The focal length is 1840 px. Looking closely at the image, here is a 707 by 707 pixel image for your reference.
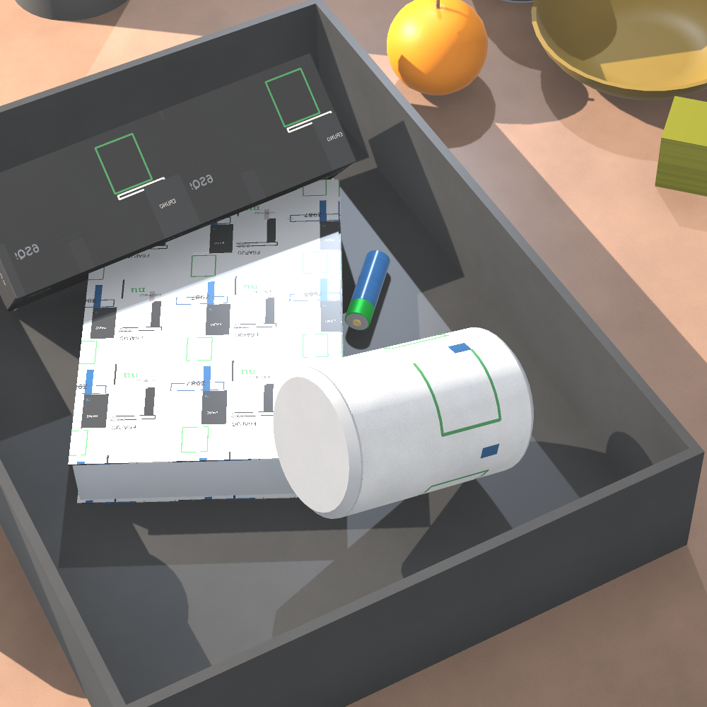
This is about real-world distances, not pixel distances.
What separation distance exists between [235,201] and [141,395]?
0.128 m

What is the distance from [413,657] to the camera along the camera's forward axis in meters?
0.868

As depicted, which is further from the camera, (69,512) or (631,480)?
(69,512)

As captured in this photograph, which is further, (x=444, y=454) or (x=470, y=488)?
(x=470, y=488)

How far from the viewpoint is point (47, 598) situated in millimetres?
867

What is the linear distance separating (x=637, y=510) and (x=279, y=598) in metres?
0.180

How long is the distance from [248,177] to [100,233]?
0.088 metres

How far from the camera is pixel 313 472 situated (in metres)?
0.875

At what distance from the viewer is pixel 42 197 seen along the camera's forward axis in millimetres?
984

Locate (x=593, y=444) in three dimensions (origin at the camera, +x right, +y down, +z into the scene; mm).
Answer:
(126, 48, 966)

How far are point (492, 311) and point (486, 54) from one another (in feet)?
0.641

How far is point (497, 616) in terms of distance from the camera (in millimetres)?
880

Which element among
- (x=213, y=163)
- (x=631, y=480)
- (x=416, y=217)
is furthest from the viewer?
(x=416, y=217)

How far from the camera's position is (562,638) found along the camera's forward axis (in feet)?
2.922

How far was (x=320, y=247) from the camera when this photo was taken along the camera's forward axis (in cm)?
102.1

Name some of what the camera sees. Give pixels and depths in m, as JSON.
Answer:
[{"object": "battery", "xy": [367, 290], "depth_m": 1.024}, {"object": "book", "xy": [206, 353], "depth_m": 0.970}]

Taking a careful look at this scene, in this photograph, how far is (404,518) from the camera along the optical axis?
0.937 m

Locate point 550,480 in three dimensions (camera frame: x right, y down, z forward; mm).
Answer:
(102, 66, 951)
